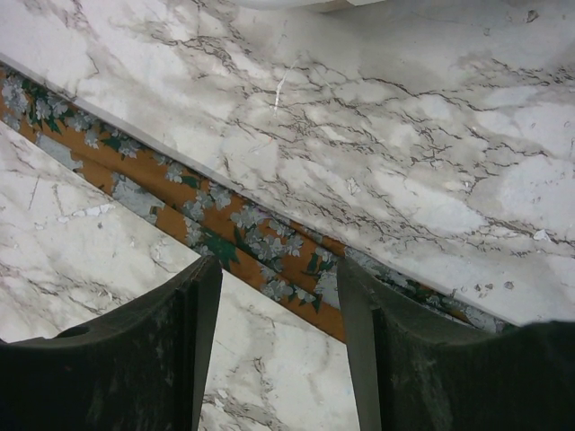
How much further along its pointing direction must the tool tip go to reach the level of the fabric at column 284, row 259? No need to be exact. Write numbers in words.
Fifty-four millimetres
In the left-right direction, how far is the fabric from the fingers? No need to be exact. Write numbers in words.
Right two millimetres
